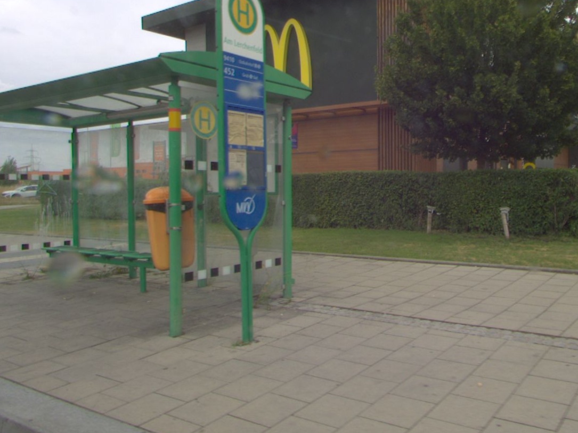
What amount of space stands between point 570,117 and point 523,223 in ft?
7.59

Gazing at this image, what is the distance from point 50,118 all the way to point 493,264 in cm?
699

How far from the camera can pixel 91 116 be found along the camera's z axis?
27.6ft

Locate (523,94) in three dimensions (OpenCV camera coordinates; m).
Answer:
(4.61, -2.32, 9.67)

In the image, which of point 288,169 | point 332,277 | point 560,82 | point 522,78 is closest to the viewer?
point 288,169

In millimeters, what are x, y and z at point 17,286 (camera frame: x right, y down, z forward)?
(-3687, 916, 8011)

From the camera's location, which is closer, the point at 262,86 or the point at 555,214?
the point at 262,86

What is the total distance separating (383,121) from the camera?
63.4 feet

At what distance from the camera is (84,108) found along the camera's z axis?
24.5 ft

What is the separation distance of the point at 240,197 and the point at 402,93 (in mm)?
6871

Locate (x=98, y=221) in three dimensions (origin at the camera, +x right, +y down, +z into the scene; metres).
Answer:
(-6.37, 0.14, 19.21)

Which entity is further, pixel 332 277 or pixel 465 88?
pixel 465 88

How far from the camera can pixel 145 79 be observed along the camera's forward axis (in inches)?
198

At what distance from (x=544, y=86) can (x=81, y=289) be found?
29.4 feet

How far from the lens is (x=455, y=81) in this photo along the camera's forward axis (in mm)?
9950

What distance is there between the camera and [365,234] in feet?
38.1

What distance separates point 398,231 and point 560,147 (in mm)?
4070

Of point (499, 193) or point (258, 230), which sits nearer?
point (258, 230)

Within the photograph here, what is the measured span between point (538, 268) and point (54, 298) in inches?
243

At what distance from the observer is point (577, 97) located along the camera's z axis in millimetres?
9783

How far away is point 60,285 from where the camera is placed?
25.5 feet

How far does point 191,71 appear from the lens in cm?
481

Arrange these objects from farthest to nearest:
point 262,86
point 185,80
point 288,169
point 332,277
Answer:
1. point 332,277
2. point 288,169
3. point 185,80
4. point 262,86
